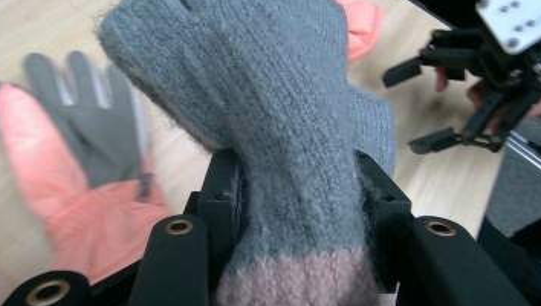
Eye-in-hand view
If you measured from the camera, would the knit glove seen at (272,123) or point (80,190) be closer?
knit glove seen at (272,123)
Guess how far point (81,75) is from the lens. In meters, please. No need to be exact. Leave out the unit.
0.29
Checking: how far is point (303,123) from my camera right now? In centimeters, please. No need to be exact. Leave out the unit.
8
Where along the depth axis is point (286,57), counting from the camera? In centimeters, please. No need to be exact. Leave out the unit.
9
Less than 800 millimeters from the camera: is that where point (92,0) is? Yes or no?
yes
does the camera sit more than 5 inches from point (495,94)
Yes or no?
yes
